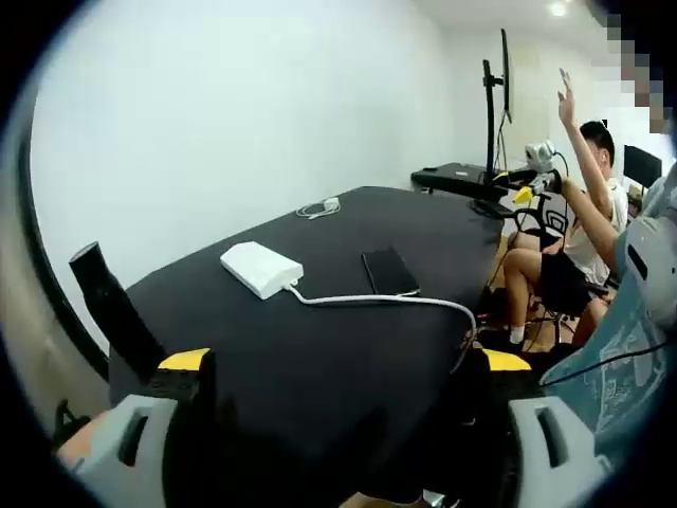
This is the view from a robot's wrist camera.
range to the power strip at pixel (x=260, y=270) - 40.5 centimeters.
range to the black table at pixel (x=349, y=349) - 27.7 centimeters.
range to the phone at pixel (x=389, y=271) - 42.9 centimeters.
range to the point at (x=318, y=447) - 16.2 centimeters.
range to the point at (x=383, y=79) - 94.8 centimeters.
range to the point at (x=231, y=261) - 45.5 centimeters.
